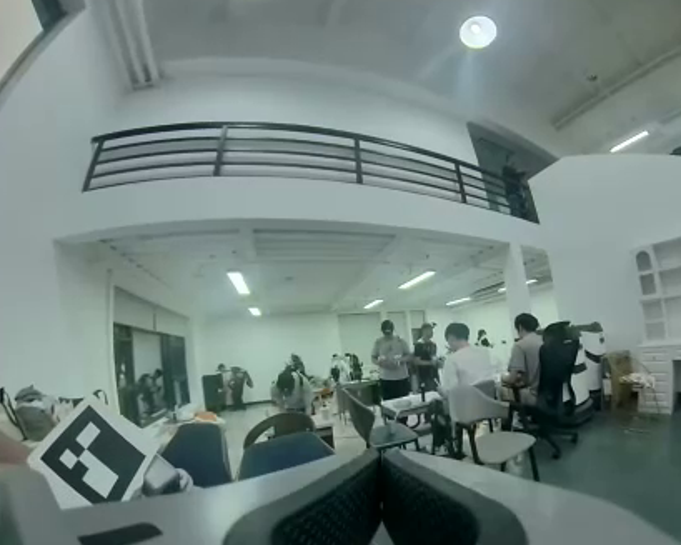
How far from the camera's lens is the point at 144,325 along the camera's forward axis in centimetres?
446.0

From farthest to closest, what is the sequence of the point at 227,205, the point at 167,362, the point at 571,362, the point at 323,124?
1. the point at 167,362
2. the point at 323,124
3. the point at 227,205
4. the point at 571,362

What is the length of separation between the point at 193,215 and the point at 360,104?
3042 mm

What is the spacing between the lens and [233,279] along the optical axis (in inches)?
155.94

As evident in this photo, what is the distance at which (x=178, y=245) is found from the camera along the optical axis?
11.091 ft

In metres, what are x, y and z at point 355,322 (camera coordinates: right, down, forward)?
(0.405, 1.390, 6.945)

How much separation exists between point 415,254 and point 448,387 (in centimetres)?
306.3

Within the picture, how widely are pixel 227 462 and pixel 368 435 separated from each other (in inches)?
41.10

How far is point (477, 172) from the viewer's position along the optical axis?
4087 mm

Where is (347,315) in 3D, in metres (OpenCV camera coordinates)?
(0.173, 1.201, 6.973)

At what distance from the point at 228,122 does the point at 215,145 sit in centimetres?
36.8

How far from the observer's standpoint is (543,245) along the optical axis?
3.640m

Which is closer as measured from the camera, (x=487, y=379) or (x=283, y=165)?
(x=487, y=379)

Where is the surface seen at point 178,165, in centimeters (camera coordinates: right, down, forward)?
(-190.3, -130.3, 278.1)

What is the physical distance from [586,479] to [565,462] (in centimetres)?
33.8

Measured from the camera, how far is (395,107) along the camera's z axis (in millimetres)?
4027

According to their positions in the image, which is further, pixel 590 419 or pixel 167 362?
pixel 167 362

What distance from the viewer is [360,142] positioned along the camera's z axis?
135.51 inches

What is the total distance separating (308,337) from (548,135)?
8725mm

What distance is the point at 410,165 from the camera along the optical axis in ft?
11.649

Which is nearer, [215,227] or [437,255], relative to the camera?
[215,227]

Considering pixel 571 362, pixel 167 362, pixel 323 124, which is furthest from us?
pixel 167 362

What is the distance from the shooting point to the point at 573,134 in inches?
208.61
